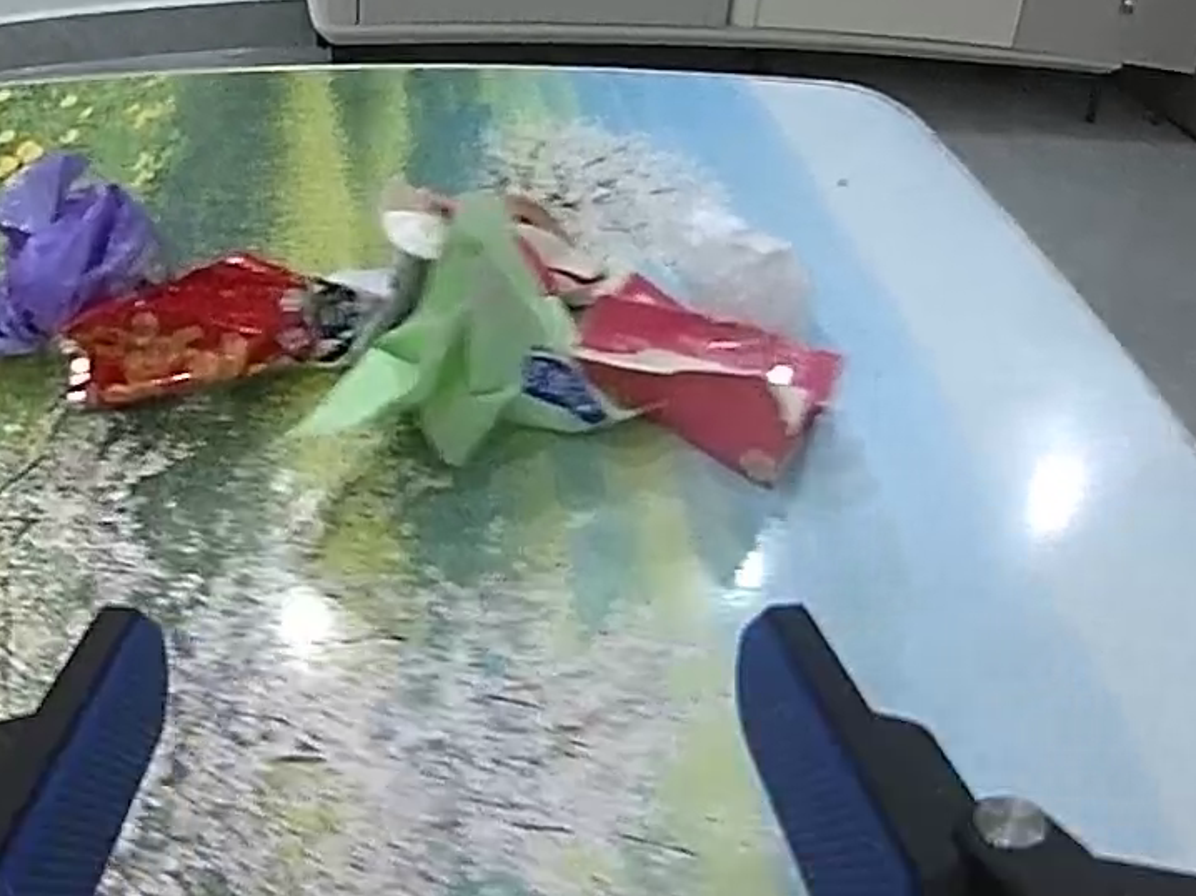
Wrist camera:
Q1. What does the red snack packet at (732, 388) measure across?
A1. 3.3 centimetres.

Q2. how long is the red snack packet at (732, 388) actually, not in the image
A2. 6.5 centimetres.

